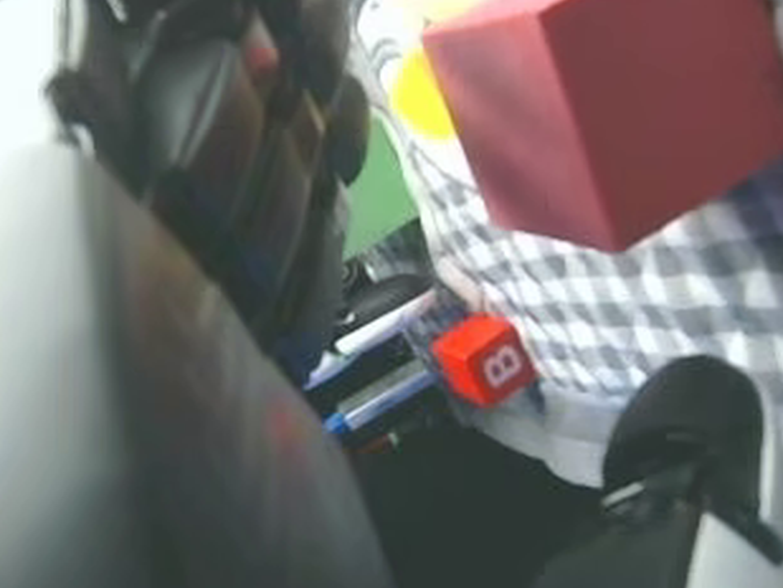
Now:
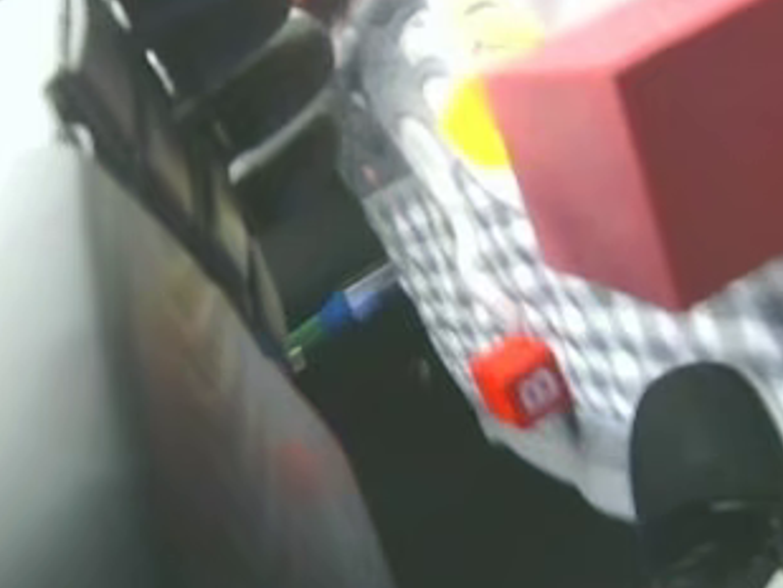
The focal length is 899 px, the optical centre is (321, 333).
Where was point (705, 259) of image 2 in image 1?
[641, 198]
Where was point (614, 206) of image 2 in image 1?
[551, 150]
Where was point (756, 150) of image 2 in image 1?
[684, 91]
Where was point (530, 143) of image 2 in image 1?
[471, 97]
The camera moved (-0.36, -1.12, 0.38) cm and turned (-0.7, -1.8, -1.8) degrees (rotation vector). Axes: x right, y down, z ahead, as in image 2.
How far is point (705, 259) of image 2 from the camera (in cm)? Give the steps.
In image 1: (641, 198)
Lens distortion: too large to triangulate
Estimated depth ≈ 15.0 cm
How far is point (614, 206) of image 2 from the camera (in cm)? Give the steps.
In image 1: (551, 150)
Lens distortion: small
Without the rotation = (551, 150) rotated by (0.7, 1.8, 1.8) degrees = (588, 145)
Parallax in y = 145 - 206 = -61 px
Pixels from centre = 145 - 333 = -188 px
Depth = (focal length × move down - pixels from centre × move ahead) / parallax = (899 × (-1.12) - (-188) × 0.38) / (-61) = (-1006.88 - (-71.44)) / (-61) = -935.44 / (-61) = 15.3 cm
